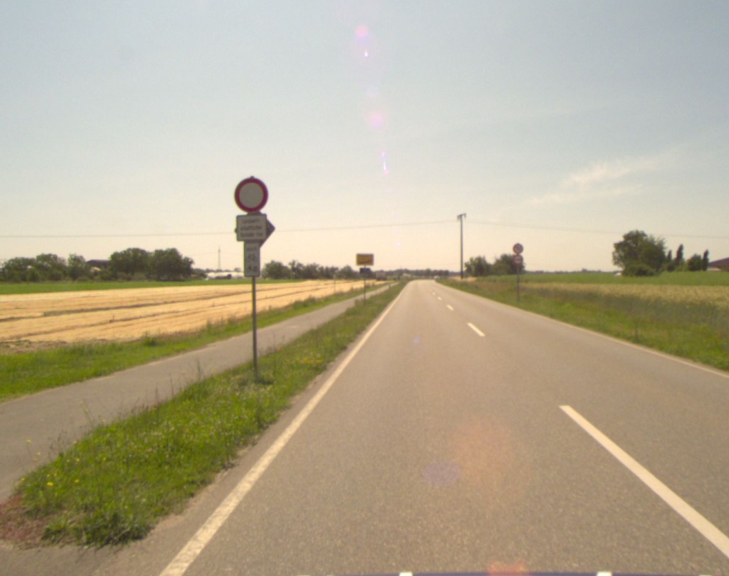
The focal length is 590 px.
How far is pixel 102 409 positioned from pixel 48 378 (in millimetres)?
3883

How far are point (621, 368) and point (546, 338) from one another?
4743 mm

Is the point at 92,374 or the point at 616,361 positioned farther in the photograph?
the point at 92,374

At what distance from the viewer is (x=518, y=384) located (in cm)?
868

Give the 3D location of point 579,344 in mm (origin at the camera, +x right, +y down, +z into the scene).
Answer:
(5172, 1328, 13619)

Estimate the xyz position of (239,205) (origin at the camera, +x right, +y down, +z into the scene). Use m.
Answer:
(-2.05, -1.40, 10.00)

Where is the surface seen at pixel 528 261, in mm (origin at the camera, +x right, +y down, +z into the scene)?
(9367, -1525, 32290)

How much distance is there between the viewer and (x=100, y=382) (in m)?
12.1

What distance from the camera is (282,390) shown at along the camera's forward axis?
28.0 feet

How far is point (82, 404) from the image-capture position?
9.91 m

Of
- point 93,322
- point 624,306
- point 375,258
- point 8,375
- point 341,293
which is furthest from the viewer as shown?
point 341,293

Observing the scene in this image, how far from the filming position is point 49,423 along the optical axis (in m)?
8.44

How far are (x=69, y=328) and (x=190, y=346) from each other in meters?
19.8

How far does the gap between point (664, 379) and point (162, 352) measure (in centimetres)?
1246

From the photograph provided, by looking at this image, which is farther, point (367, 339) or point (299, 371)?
point (367, 339)

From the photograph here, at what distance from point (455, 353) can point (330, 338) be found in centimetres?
427

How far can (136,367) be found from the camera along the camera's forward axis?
13949 millimetres

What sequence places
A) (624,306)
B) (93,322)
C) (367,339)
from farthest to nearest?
(93,322) > (624,306) > (367,339)

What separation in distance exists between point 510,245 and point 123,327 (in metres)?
21.3

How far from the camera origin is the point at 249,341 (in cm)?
1953

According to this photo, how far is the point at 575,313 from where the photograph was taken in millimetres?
22577

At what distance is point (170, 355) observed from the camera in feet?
51.9

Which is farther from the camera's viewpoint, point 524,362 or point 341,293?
point 341,293
